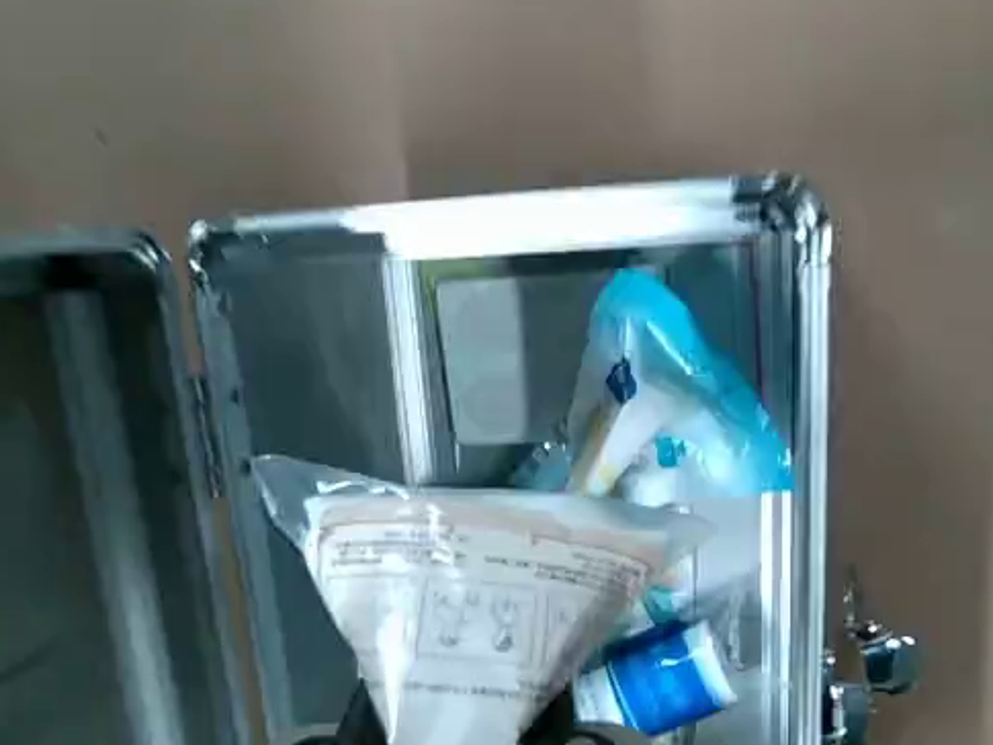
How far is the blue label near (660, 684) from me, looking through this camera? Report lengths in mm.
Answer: 288
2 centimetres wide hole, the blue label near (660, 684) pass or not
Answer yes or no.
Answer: no
